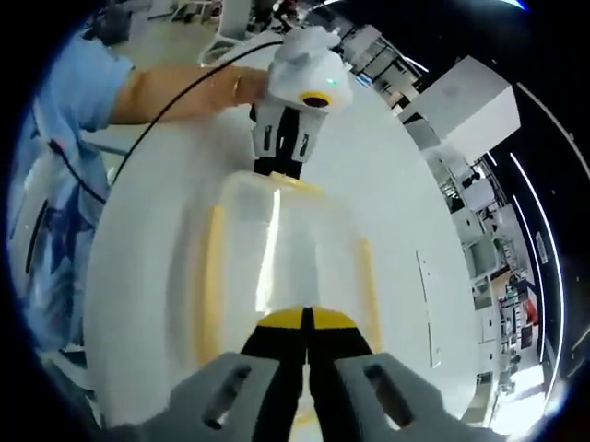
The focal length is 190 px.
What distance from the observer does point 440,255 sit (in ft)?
1.655

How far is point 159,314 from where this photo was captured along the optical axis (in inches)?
4.87

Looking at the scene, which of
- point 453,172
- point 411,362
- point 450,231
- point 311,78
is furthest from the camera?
point 453,172

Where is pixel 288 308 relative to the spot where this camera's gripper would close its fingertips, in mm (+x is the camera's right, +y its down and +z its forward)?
(-31, 37, 69)

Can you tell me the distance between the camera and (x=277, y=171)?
8.00 inches

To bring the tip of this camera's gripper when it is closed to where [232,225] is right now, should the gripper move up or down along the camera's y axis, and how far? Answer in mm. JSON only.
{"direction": "up", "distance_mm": 53}

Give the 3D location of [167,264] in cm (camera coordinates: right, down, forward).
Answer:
(-13.2, 3.9, 14.8)

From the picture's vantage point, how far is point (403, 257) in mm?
365

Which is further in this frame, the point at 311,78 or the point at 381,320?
the point at 381,320

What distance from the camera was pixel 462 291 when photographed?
541mm

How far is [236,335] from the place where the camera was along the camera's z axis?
0.154m

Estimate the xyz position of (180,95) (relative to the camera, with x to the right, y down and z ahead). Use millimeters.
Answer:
(-165, -169, 173)

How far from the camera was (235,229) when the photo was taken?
8.01 inches

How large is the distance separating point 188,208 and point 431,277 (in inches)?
20.80

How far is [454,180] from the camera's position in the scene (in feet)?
6.315

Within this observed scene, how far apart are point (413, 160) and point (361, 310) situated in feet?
2.702

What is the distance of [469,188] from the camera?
1718 millimetres

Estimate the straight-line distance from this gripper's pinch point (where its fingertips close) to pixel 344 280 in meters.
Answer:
0.135

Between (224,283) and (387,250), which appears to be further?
(387,250)

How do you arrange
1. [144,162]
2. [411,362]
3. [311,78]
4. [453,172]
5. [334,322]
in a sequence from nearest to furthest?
[334,322] → [311,78] → [144,162] → [411,362] → [453,172]

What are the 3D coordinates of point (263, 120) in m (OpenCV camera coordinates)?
(-0.042, -0.102, 0.169)

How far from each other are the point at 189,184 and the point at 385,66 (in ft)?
22.677

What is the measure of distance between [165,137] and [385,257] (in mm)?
405

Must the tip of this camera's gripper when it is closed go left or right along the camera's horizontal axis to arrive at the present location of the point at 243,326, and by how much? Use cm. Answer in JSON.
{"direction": "left", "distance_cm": 7.1}

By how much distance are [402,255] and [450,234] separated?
53.8 cm

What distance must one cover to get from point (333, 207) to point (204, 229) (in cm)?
19.7

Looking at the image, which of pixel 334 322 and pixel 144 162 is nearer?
pixel 334 322
